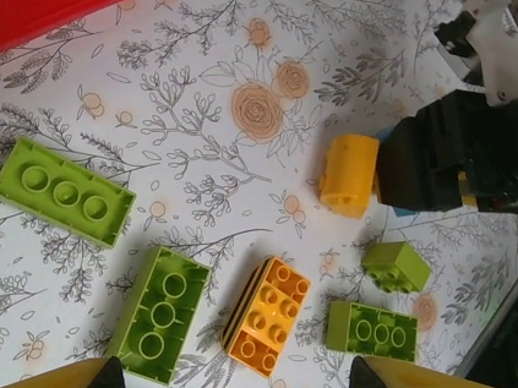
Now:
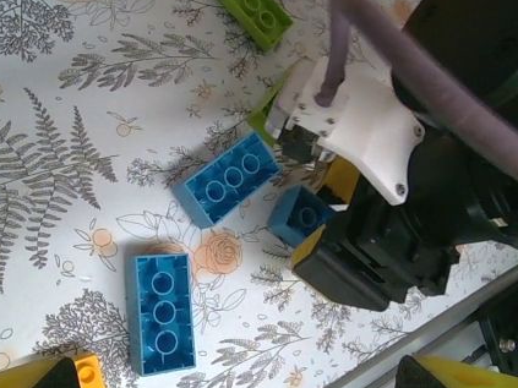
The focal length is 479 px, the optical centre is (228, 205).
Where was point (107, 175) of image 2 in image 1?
out of view
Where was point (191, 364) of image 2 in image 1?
out of view
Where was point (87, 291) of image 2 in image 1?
out of view
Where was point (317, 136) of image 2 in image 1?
moved
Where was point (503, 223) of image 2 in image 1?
moved
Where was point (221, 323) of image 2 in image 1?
out of view
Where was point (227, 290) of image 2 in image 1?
out of view
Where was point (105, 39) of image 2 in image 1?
out of view
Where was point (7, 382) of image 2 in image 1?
on the gripper
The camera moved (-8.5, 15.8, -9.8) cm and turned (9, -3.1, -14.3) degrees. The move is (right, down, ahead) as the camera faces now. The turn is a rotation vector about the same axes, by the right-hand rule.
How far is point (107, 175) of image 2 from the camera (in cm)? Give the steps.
Same point in image 1: out of view, so can't triangulate
Estimated depth ≈ 28.1 cm
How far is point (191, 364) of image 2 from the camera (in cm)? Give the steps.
Same point in image 1: out of view, so can't triangulate
Estimated depth ≈ 26.3 cm
